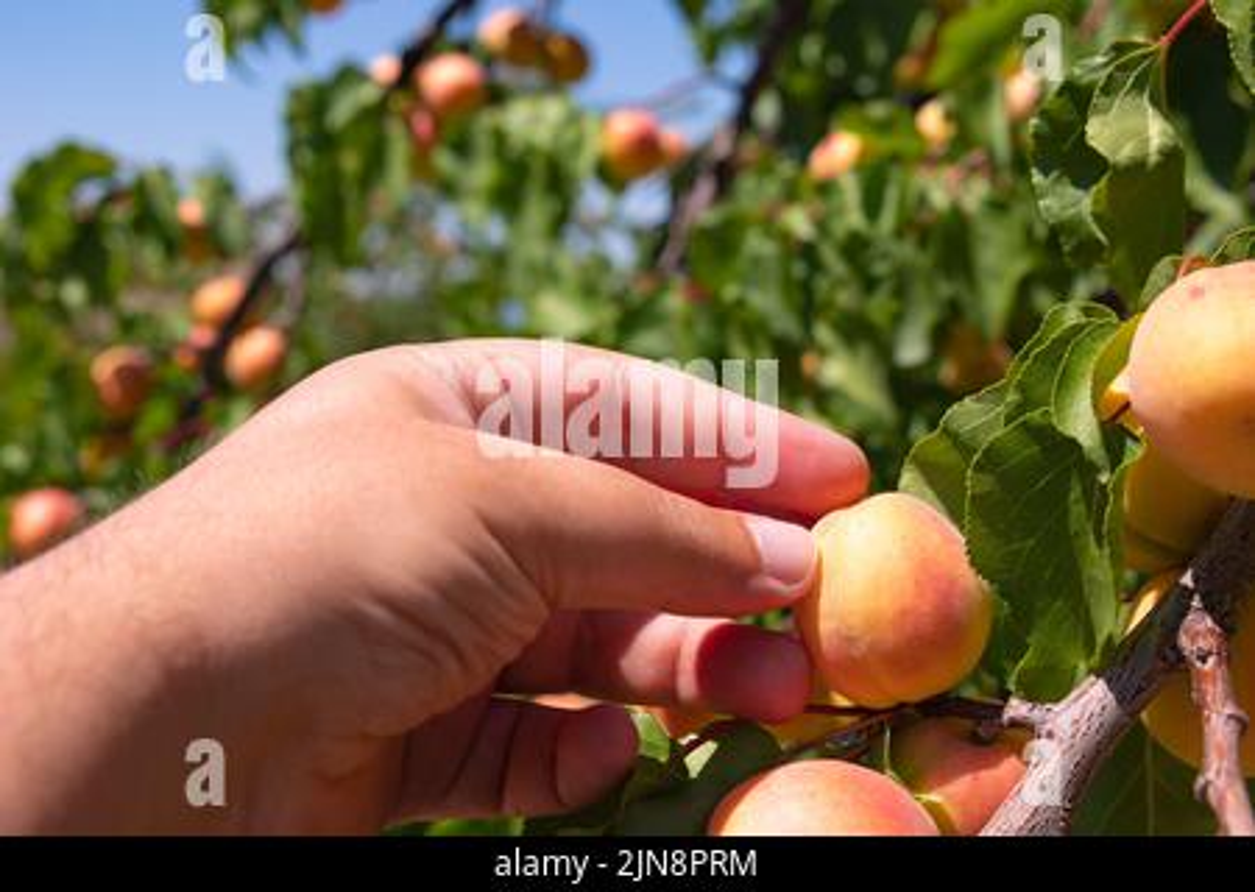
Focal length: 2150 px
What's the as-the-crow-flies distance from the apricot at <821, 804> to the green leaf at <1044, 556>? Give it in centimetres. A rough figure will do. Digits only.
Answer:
8
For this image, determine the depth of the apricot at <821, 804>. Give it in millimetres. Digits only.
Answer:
466
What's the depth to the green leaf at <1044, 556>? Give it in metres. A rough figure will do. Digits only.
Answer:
0.49
